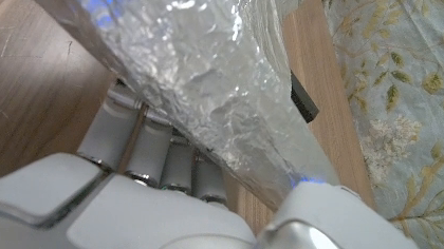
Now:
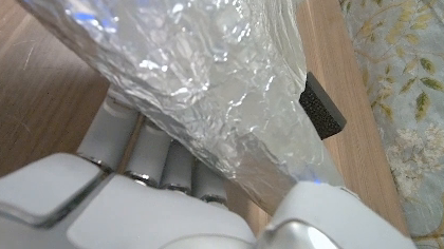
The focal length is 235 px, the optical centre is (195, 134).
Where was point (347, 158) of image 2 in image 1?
[322, 147]
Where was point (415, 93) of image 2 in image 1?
[387, 85]
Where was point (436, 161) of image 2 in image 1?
[402, 150]
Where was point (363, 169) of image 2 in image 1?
[337, 157]
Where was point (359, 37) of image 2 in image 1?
[339, 32]
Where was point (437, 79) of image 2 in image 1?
[405, 72]
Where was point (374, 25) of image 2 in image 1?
[352, 21]
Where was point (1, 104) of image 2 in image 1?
out of view
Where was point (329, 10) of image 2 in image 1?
[310, 4]
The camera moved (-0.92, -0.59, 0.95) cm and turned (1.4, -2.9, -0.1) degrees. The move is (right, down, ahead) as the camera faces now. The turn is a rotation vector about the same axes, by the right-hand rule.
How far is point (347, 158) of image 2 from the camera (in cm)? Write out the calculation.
Match in image 1: (322, 147)
Lens distortion: small
With the camera's turn undone = (322, 147) rotated by (-1.4, 2.9, 0.1) degrees = (338, 153)
Parallax in x = 338 − 347 = -9 px, too small to triangulate
Depth by eye ≈ 40.7 cm
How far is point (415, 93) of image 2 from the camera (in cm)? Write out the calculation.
Match in image 1: (387, 85)
Lens distortion: small
With the camera's turn undone = (387, 85) rotated by (-1.4, 2.9, 0.1) degrees = (407, 89)
Parallax in x = 407 − 415 = -8 px, too small to triangulate
Depth by eye ≈ 45.2 cm
